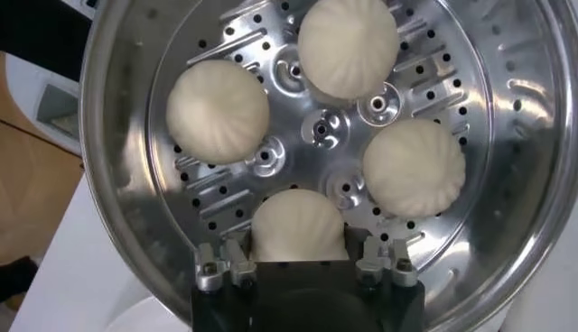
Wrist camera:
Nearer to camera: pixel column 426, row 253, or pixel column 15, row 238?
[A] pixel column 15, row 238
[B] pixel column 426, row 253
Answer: B
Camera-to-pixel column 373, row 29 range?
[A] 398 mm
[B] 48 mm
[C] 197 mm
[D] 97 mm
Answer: C
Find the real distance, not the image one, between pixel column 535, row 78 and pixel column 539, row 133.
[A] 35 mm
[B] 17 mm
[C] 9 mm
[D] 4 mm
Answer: A
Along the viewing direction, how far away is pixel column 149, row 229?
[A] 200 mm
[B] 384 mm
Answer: A
